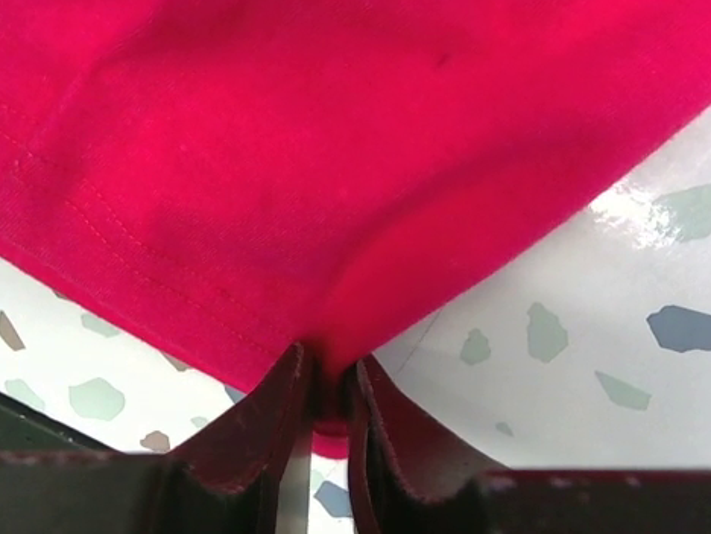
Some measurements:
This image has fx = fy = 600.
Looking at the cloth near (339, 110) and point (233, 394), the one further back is point (233, 394).
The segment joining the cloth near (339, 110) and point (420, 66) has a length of 1.8 cm.
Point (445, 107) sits 11.6 cm from the camera.
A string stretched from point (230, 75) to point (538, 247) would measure 7.3 cm.
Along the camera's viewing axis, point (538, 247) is 12.8 cm out.
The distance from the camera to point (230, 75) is 11.9 cm.
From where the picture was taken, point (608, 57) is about 10.7 cm away.
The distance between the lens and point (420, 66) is 11.4 cm.
